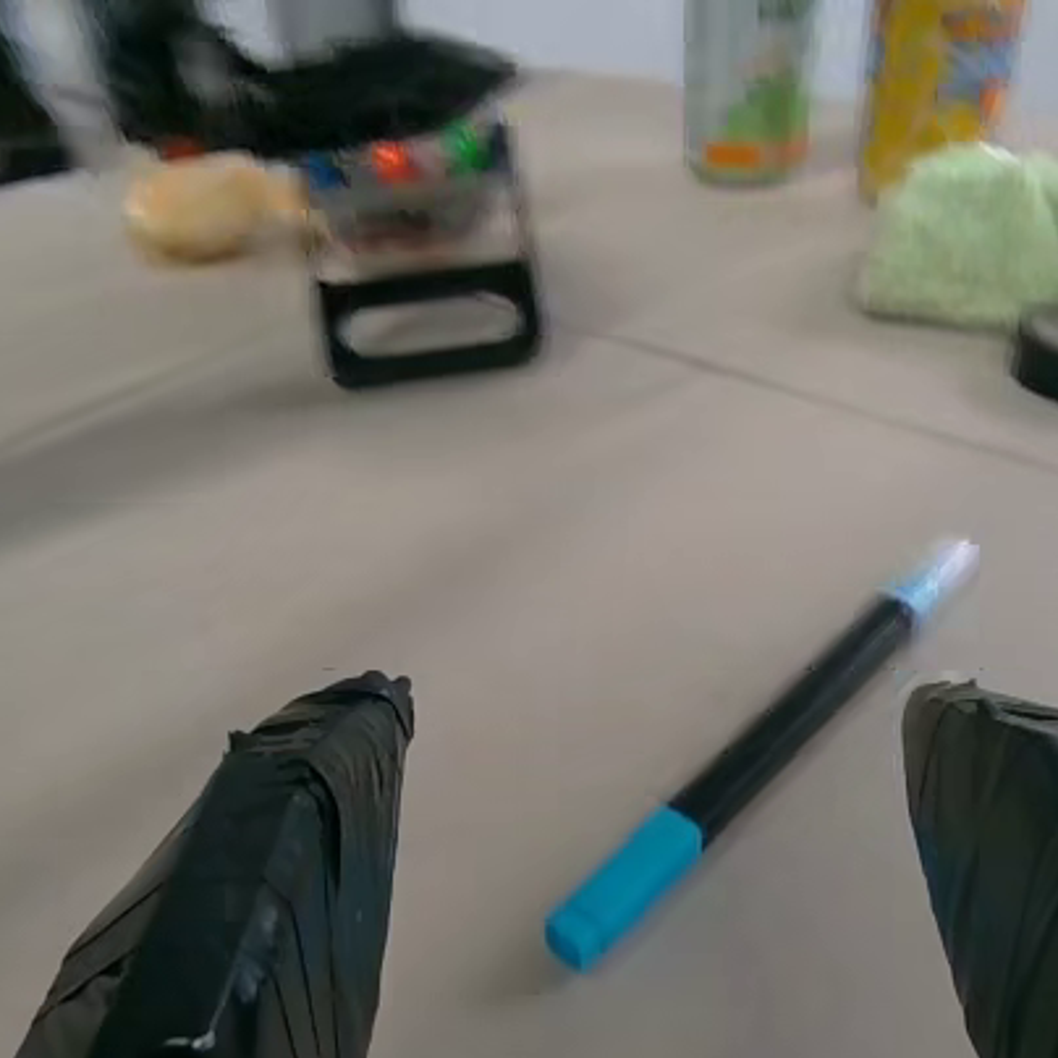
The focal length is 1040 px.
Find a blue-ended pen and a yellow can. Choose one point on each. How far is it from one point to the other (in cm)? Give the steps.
Blue-ended pen: at (661, 849), depth ≈ 17.7 cm
Yellow can: at (941, 53), depth ≈ 39.3 cm
Offset in the image plane ≈ 29.1 cm
Depth offset = 39.3 − 17.7 = 21.6 cm
Straight-line distance = √(offset in the image plane² + depth offset²) = √(29.1² + 21.6²) = 36.2 cm
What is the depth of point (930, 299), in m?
0.34
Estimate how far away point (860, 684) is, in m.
0.21
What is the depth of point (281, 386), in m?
0.35
